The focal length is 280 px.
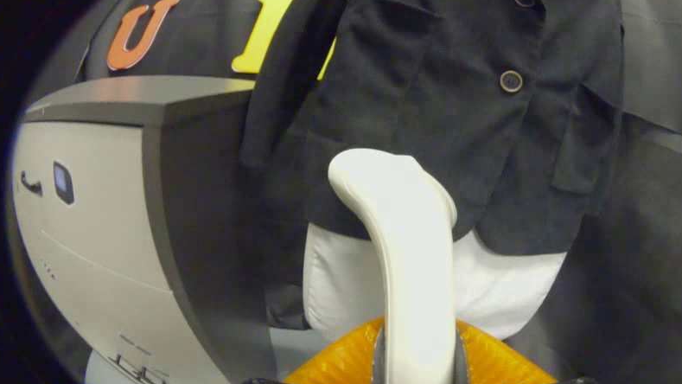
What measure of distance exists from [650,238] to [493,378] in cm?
55.8

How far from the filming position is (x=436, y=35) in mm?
191

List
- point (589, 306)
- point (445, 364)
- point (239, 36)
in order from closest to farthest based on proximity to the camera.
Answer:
1. point (445, 364)
2. point (589, 306)
3. point (239, 36)

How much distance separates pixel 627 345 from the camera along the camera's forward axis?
0.796 feet

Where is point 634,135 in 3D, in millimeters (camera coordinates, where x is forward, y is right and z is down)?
(318, 584, -161)

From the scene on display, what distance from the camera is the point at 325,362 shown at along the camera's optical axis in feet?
0.298

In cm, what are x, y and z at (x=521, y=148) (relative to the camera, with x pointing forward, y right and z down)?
(22.5, 17.0, -5.3)

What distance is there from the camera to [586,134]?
213mm

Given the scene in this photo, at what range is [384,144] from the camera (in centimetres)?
22.2

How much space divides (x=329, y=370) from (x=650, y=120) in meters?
0.685

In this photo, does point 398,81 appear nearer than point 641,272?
Yes

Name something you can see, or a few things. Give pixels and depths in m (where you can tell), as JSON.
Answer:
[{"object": "white mannequin torso", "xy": [506, 286]}, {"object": "garment steamer", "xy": [405, 283]}, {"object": "black jacket", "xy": [453, 75], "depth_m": 0.200}]

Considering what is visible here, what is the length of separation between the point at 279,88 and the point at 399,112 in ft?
0.437

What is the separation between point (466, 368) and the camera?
0.075 meters

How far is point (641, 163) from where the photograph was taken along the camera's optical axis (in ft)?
0.992

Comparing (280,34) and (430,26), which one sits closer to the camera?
(430,26)

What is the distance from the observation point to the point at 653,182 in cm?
27.1

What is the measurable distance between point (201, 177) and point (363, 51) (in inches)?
7.06
